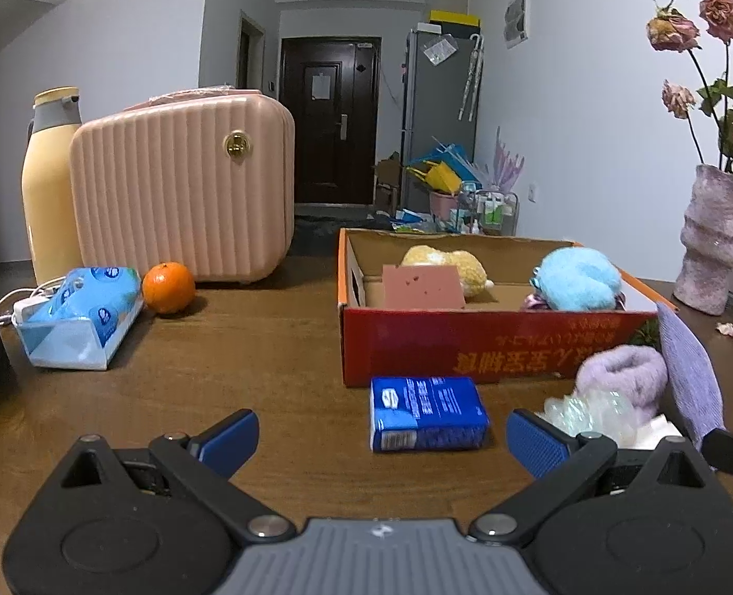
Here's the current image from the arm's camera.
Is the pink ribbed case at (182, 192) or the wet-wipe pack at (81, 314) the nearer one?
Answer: wet-wipe pack
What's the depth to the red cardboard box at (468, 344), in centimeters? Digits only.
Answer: 29
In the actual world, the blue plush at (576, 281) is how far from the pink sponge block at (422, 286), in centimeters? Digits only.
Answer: 15
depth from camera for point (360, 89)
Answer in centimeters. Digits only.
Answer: 417
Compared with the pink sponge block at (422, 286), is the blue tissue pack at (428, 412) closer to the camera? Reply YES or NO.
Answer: YES
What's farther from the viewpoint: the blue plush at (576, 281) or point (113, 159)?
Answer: point (113, 159)
